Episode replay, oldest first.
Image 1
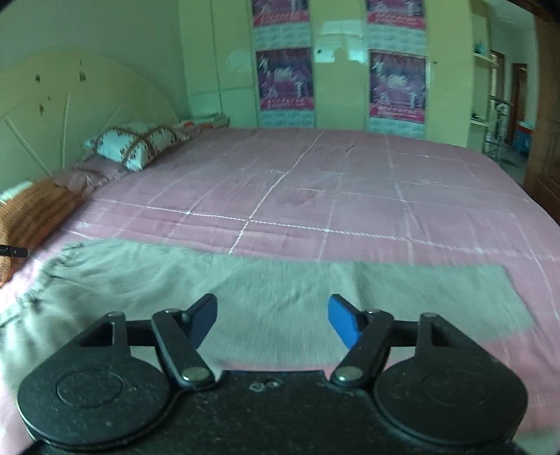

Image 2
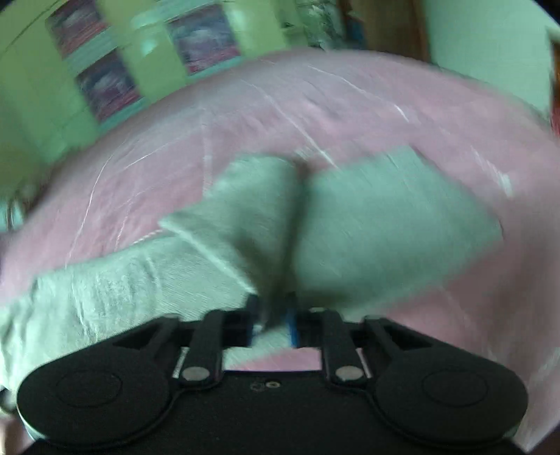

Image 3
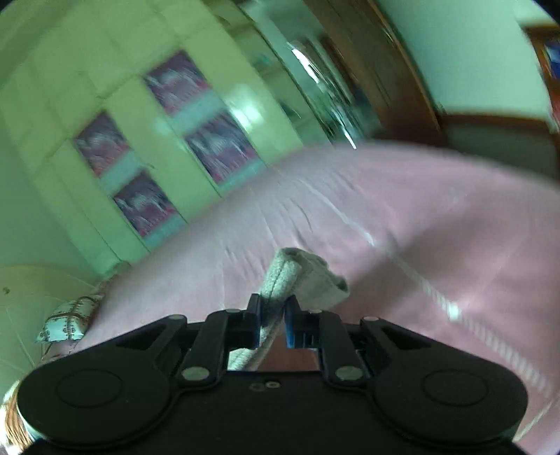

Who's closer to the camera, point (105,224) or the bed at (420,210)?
bed at (420,210)
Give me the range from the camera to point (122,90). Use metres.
1.489
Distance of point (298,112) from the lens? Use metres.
2.093
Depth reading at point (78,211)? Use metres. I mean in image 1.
0.639
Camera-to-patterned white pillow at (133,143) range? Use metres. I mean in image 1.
0.870
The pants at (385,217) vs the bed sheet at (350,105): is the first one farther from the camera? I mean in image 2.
No.
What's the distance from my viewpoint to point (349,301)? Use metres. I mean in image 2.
0.157
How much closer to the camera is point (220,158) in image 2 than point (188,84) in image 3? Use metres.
1.250
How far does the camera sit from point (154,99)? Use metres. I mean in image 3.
1.585
